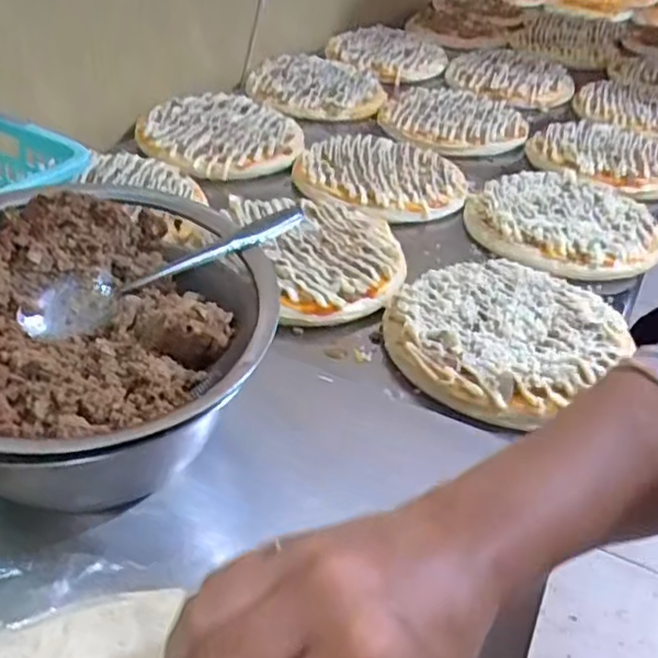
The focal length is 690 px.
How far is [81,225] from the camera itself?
41.1 centimetres

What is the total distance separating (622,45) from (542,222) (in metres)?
0.899

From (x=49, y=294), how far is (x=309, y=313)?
223mm

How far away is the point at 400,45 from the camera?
1120 millimetres

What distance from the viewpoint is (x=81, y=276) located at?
406mm

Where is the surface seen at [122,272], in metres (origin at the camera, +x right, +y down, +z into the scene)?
(-0.126, -0.034, 0.419)

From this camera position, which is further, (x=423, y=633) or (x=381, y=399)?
(x=381, y=399)

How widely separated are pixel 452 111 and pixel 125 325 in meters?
0.700

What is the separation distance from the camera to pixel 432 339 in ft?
1.736

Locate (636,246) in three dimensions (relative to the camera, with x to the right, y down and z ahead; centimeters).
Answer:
(30.4, -8.2, 67.9)

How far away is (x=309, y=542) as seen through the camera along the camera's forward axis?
9.20 inches

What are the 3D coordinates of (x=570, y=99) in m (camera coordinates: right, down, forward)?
(0.354, -0.336, 1.004)

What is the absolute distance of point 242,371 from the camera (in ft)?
1.129

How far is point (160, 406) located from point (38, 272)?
0.431 ft

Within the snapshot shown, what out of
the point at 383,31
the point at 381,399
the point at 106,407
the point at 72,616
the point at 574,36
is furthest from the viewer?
the point at 574,36

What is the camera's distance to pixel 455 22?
4.418 ft

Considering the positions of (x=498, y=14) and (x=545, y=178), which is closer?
(x=545, y=178)

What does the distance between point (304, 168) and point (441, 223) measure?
17.1cm

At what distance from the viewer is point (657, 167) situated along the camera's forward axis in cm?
81.9

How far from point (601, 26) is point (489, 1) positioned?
24.6 centimetres

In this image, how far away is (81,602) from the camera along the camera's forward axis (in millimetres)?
290

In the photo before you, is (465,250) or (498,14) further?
(498,14)

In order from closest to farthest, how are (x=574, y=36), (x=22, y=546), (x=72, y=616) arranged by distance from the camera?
(x=72, y=616), (x=22, y=546), (x=574, y=36)
